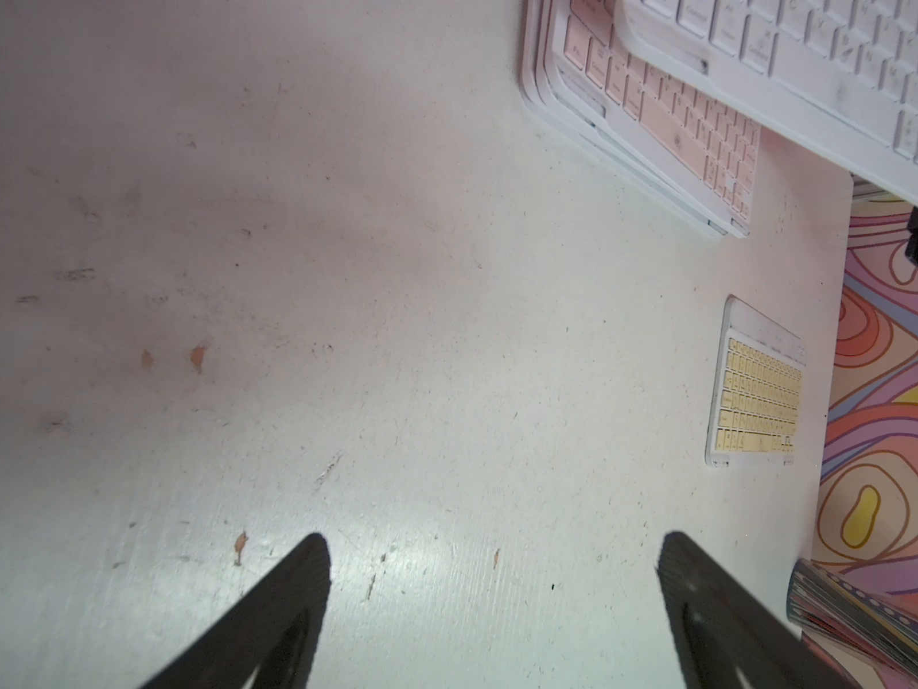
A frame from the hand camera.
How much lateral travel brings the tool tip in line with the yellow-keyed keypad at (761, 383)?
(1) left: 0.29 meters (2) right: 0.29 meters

2

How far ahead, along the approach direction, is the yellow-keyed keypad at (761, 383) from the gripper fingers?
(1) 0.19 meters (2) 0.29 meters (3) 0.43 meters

2

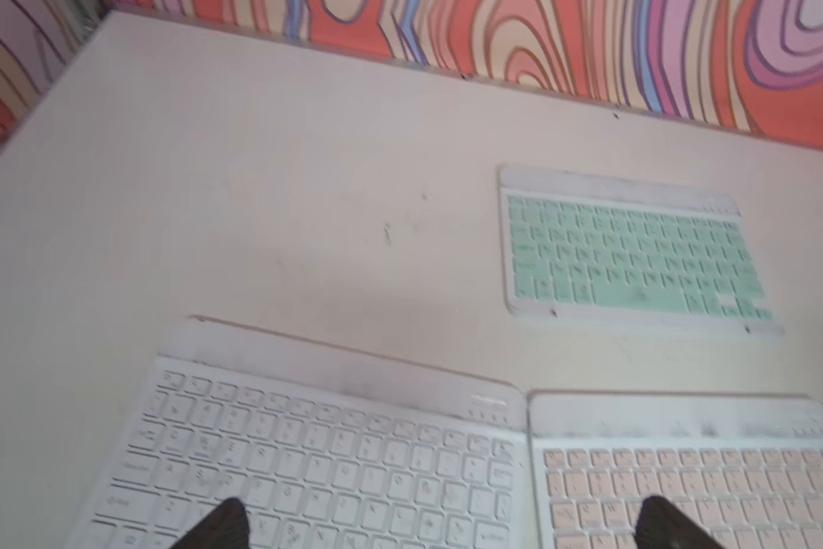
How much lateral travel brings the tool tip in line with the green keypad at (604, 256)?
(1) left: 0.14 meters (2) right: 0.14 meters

2

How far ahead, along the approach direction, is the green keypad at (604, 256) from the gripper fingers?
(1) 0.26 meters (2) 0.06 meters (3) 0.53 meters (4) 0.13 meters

1

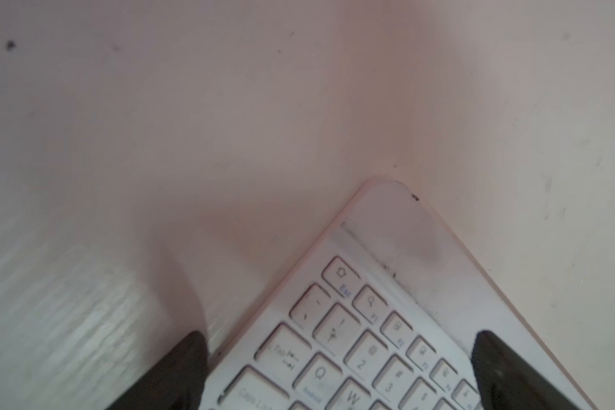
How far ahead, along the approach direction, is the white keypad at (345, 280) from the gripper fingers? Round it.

0.02 meters

